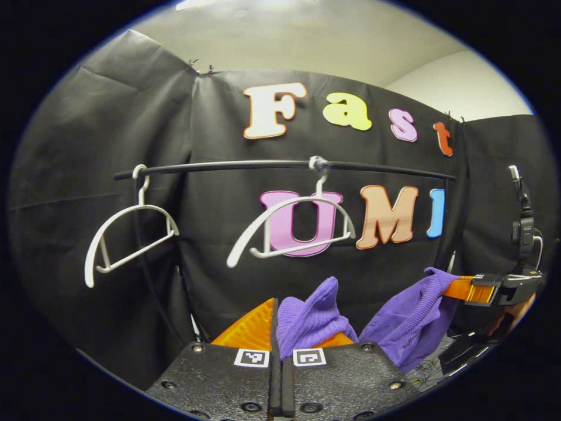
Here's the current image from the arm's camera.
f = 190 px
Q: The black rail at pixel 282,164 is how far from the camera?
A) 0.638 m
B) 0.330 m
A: B) 0.330 m
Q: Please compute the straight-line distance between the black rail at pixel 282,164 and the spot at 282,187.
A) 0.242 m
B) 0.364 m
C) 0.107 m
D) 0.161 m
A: B) 0.364 m
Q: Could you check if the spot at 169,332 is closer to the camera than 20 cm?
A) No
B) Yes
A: A) No
